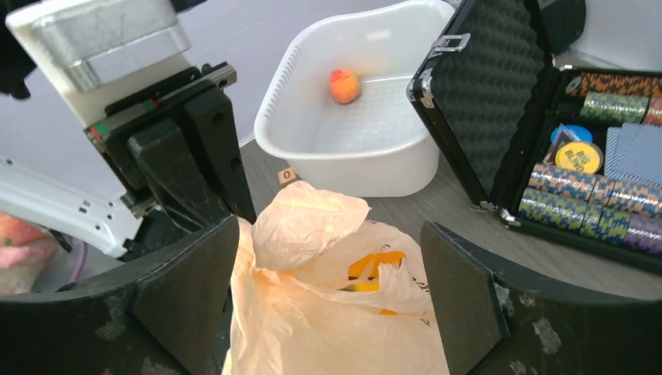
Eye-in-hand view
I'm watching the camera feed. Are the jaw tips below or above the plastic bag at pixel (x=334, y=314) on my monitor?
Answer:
above
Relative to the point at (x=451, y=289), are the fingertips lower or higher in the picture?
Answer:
higher
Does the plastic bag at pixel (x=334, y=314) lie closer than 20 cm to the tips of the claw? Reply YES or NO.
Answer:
YES
